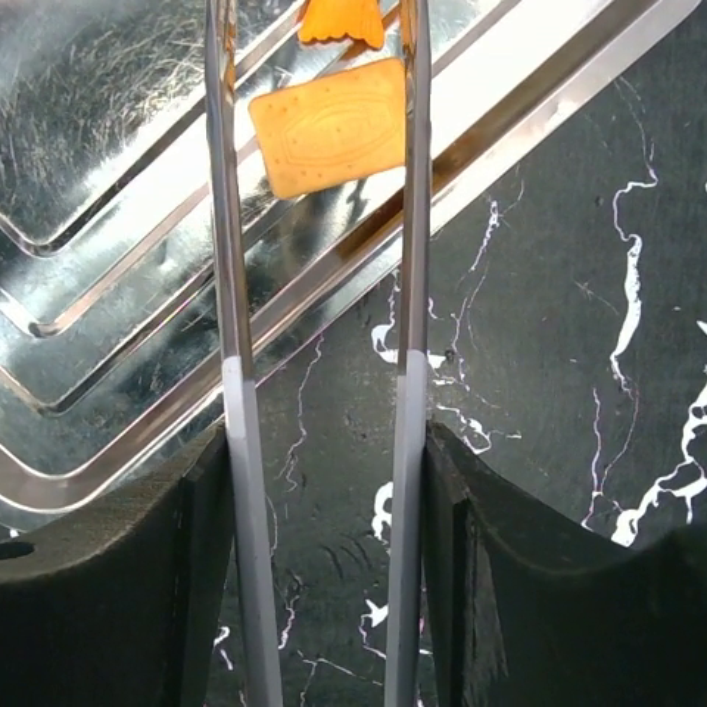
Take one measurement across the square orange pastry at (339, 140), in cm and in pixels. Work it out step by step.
Physical size ≈ 3.4 cm
Opposite edges: (322, 78), (351, 179)
Size in the image = √((351 − 322)² + (179 − 78)²) = 105 px
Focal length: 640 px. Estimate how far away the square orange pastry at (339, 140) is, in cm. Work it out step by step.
Depth = focal length × physical size / size in the image = 640 × 3.4 / 105 = 20.7 cm
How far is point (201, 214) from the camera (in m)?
0.233
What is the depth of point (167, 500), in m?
0.095
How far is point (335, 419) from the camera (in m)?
0.259
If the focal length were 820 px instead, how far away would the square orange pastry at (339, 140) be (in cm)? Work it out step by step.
Depth = focal length × physical size / size in the image = 820 × 3.4 / 105 = 26.6 cm
